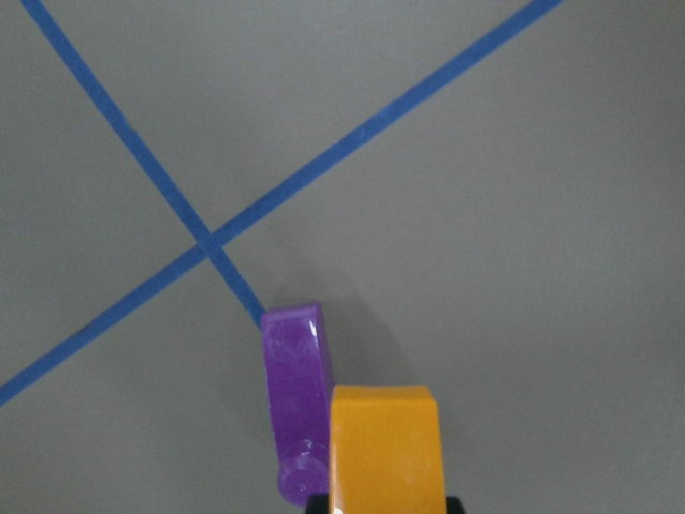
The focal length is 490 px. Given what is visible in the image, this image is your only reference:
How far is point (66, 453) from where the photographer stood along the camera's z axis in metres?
0.300

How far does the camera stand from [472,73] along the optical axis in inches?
10.56

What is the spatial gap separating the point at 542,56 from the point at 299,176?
0.146 metres

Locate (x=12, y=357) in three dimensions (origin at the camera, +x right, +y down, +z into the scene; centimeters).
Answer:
(-20.1, 6.2, 29.9)

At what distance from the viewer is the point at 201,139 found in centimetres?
28.1

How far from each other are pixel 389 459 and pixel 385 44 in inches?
8.60

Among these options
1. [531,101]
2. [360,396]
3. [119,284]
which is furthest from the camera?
[119,284]

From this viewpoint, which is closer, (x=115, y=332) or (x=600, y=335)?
(x=600, y=335)

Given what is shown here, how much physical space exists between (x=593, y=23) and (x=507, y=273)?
0.140 metres

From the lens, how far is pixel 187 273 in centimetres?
28.7

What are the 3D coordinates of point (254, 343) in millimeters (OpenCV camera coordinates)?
(-52, 51, 287)

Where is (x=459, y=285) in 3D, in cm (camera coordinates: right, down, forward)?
(6.5, 1.7, 27.6)

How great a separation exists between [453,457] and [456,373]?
0.049m

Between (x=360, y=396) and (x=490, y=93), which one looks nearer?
(x=360, y=396)

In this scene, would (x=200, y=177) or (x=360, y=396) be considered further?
(x=200, y=177)

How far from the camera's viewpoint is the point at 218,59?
278mm

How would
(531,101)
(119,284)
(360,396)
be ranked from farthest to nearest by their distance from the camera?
(119,284) > (531,101) > (360,396)

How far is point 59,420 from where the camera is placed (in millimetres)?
299

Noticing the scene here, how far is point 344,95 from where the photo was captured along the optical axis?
274mm

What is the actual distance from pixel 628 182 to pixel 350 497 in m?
0.227

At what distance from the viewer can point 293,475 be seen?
24.6cm

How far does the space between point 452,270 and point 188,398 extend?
0.560ft

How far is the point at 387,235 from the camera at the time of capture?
10.92 inches
